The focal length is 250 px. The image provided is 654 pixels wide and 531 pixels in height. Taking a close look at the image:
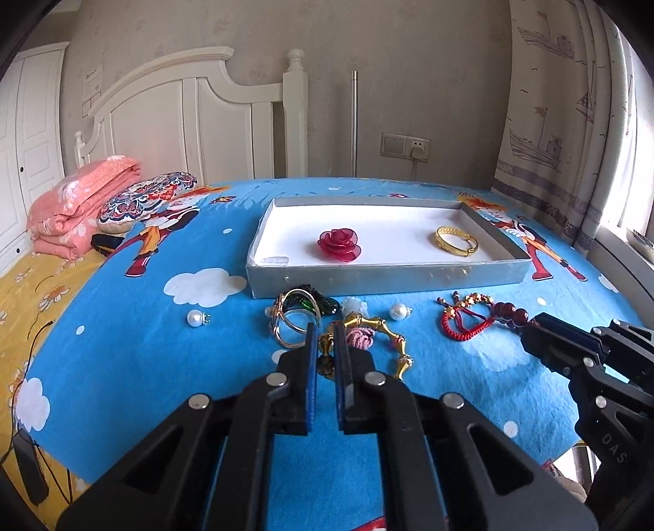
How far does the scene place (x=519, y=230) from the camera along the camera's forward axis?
36.5 cm

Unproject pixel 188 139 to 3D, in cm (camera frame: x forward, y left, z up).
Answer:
(83.5, 57.2, 54.1)

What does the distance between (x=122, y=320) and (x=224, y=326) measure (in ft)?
0.37

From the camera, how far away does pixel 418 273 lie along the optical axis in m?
0.21

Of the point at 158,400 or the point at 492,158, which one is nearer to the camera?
the point at 158,400

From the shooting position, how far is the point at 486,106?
0.65 metres

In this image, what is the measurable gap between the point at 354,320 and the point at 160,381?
0.484 feet

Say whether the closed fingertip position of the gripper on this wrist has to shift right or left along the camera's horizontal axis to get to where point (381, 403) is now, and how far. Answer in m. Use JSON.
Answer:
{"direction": "right", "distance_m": 0.018}

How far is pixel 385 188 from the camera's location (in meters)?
0.50

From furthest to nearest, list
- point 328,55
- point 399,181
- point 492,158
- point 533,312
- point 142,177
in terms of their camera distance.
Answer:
point 142,177, point 492,158, point 328,55, point 399,181, point 533,312

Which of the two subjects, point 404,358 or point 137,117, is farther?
point 137,117

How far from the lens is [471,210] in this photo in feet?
1.08

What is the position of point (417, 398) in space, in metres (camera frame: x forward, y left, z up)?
(0.074, -0.031, -0.044)

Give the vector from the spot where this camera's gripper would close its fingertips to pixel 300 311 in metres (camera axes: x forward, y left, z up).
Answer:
(0.068, 0.020, 0.001)

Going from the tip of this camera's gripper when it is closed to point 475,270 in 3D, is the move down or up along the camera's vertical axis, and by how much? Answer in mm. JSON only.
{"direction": "up", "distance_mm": 34}

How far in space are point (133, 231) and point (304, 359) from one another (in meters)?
0.41

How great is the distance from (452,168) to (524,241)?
604mm

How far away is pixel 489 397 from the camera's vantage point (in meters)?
0.13

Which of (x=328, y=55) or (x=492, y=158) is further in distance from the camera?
(x=492, y=158)

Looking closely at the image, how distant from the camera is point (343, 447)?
11.1 centimetres

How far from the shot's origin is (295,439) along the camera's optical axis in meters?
0.12

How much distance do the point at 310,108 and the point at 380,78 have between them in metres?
0.28

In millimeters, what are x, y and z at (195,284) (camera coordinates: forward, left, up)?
(229, 130, -15)

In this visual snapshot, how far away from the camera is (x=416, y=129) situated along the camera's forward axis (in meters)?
0.76

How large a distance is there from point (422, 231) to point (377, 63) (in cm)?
74.4

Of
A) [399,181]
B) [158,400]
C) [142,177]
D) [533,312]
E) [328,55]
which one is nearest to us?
[158,400]

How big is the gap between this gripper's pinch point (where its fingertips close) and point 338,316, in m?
0.07
